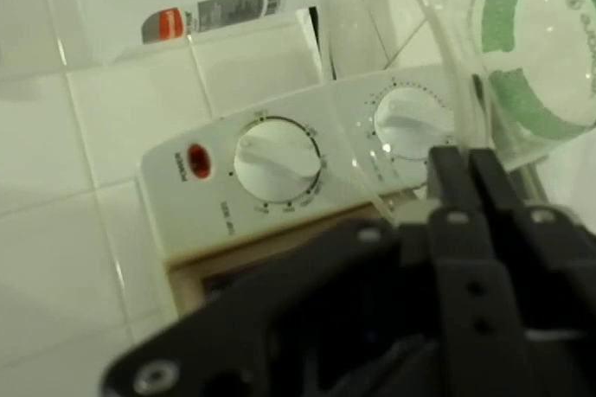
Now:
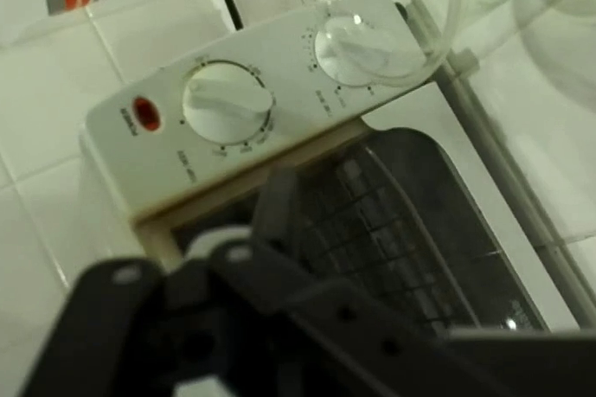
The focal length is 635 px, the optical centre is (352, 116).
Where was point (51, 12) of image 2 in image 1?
[145, 41]
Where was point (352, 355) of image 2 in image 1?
on the gripper
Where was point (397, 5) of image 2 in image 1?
[474, 78]
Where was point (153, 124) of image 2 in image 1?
[203, 172]
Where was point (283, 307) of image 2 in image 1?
on the gripper
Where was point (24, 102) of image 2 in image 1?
[117, 115]
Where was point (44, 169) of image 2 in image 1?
[123, 181]
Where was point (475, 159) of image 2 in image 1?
hidden
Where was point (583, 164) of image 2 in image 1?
out of view
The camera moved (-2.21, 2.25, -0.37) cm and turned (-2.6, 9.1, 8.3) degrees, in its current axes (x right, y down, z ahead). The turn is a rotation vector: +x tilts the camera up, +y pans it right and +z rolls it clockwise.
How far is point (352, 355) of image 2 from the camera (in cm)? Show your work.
Match in image 1: it moves with the camera, so can't triangulate
Depth ≈ 8.3 cm
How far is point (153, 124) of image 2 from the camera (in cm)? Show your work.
Match in image 1: (203, 172)
Lens distortion: small
Corrected for the turn = (203, 172) rotated by (2.6, -9.1, -8.3) degrees = (101, 175)
Shift in x = 101 - 153 = -52 px
Pixels from centre = 101 - 352 = -251 px
Depth = (focal length · move right - pixels from centre · move ahead) / shift = (635 · (-2.21) - (-251) · (-0.37)) / (-52) = (-1403.35 - 92.87) / (-52) = -1496.22 / (-52) = 28.8 cm
